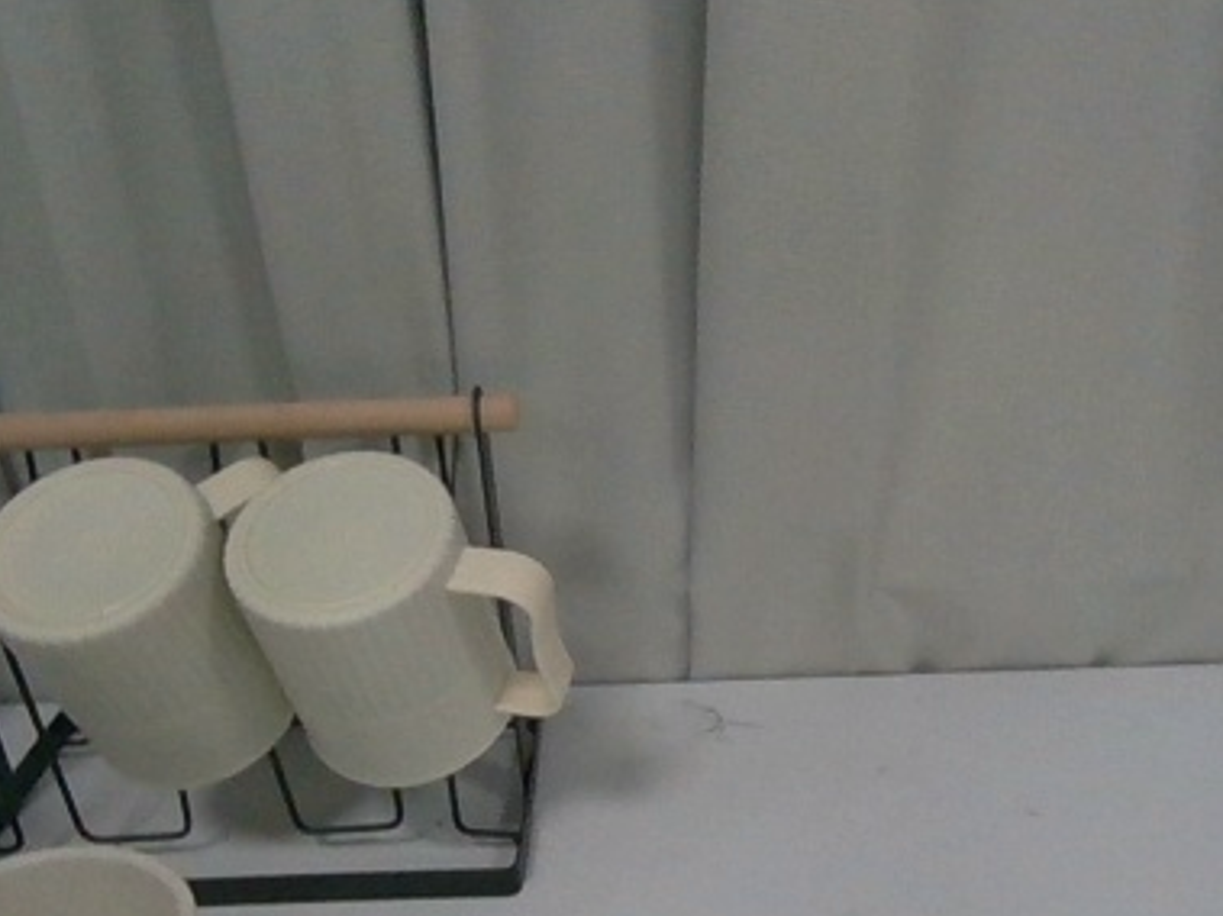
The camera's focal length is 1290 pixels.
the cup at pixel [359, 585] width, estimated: 8.5cm
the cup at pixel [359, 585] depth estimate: 39.5cm
